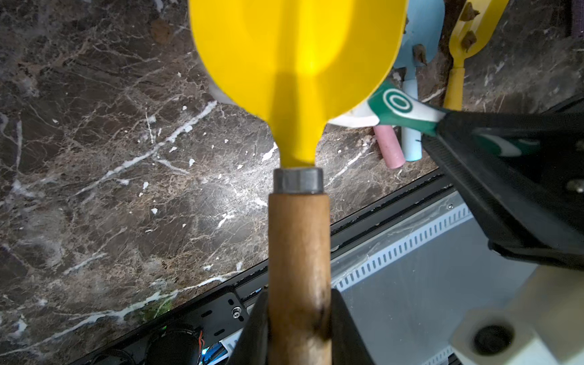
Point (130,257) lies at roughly twenty-eight centimetres from the camera.
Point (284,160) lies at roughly eight centimetres from the camera.
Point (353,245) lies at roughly thirty-seven centimetres from the camera.
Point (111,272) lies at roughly twenty-eight centimetres from the camera.
